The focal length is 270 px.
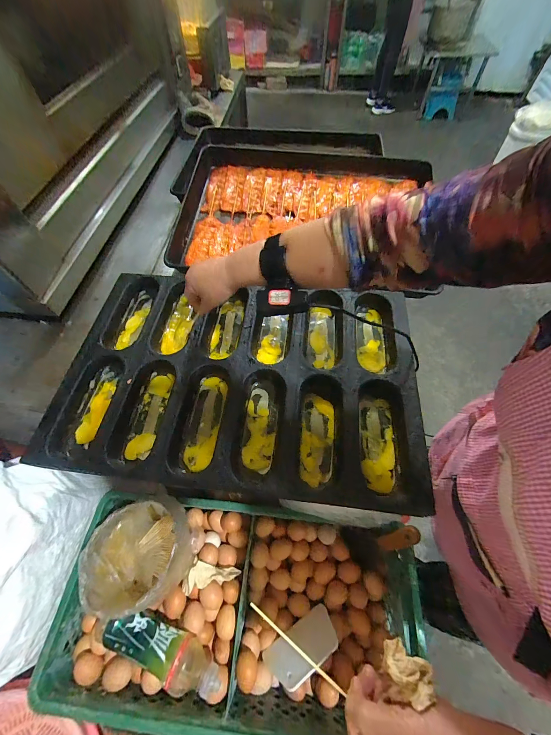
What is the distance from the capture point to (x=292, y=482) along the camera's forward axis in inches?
16.61

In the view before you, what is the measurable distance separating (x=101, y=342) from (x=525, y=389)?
0.615m

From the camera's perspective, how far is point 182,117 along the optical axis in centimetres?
103.0

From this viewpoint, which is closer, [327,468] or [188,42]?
[327,468]

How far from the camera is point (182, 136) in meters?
1.034

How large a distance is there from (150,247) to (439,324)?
139.1 centimetres

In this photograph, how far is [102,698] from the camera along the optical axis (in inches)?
18.27

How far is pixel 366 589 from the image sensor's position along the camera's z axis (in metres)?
0.595

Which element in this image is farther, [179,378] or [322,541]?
[322,541]

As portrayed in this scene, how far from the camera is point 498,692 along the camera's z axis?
778mm

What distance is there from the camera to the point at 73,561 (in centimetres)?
52.7

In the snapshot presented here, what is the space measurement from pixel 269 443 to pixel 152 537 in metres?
0.290

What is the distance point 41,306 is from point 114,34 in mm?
935

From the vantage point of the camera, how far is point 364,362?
0.515 m

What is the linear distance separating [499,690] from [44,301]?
5.117 feet

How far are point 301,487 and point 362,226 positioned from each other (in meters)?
0.358

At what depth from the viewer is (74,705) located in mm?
439

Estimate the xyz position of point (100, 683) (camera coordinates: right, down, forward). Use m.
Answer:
(-0.310, 0.561, 0.485)

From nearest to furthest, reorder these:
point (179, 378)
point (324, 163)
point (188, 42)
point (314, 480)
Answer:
point (314, 480) < point (179, 378) < point (324, 163) < point (188, 42)

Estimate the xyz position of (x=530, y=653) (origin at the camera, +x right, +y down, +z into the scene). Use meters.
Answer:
(0.307, 0.344, 0.328)

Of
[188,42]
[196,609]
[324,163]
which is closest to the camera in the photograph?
[196,609]

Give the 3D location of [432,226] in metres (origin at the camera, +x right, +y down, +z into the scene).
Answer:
(0.143, -0.127, 0.248)
